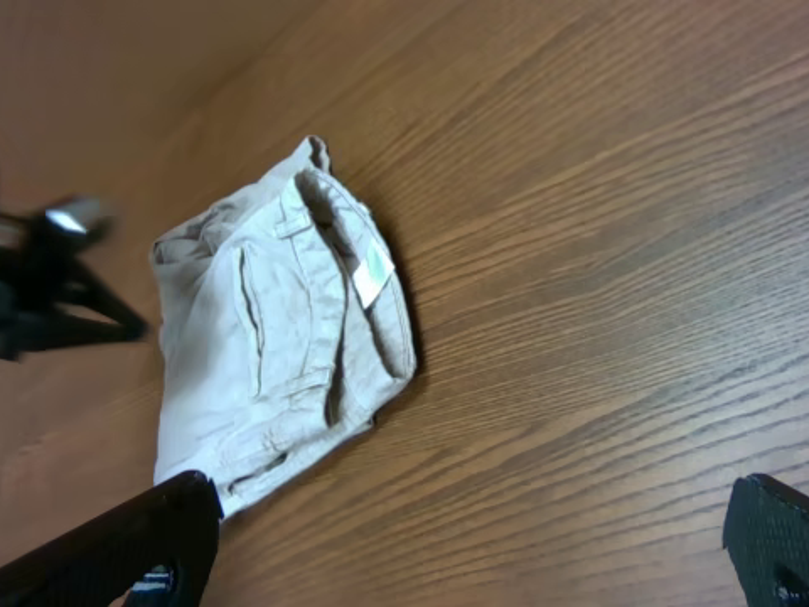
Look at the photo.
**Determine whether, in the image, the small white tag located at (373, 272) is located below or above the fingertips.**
above

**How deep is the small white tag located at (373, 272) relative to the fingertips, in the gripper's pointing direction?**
~0.345 m

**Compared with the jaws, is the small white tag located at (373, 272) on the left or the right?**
left

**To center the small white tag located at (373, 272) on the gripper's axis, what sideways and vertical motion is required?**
left: 0.083 m, down: 0.093 m

